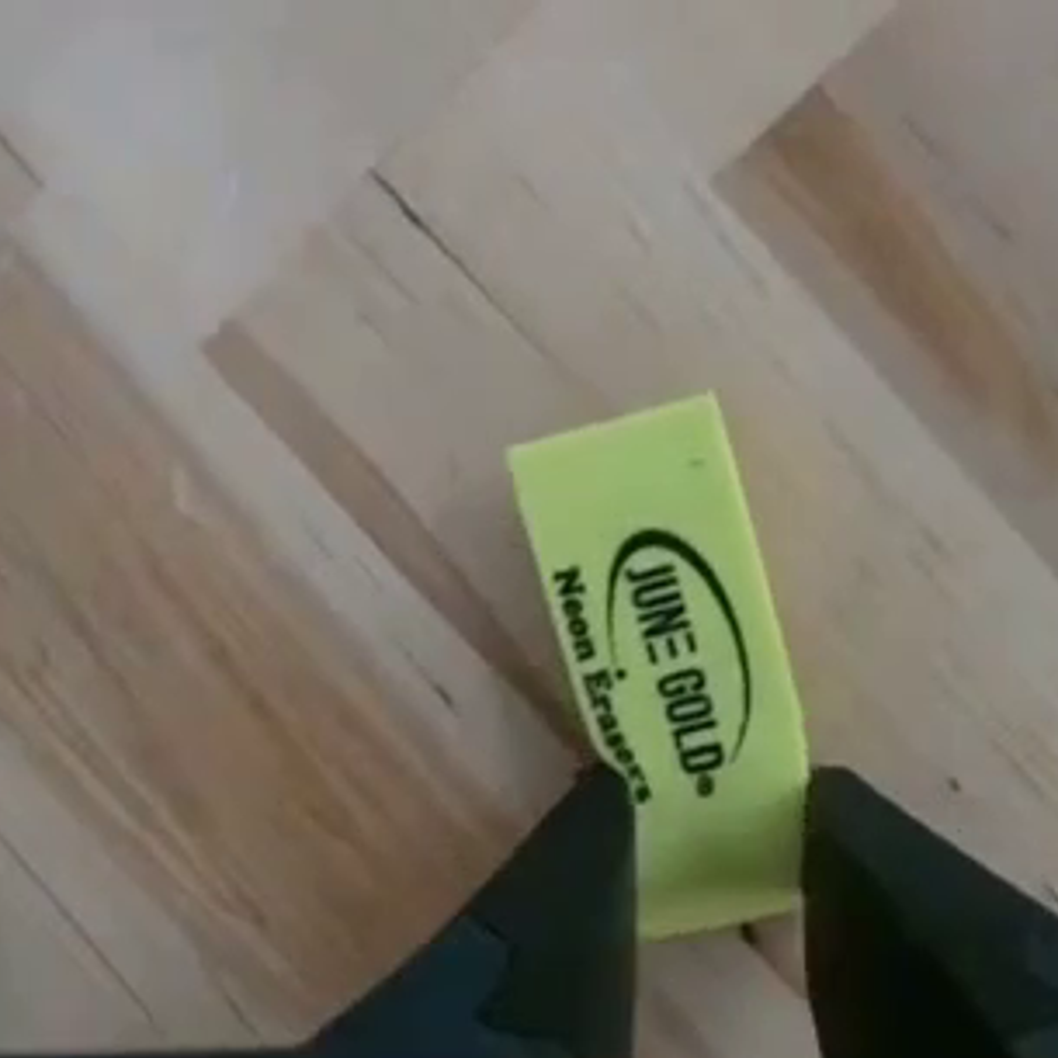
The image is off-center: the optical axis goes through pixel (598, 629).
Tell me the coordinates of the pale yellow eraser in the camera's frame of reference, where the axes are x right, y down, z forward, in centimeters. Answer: (0.1, -1.1, 9.4)
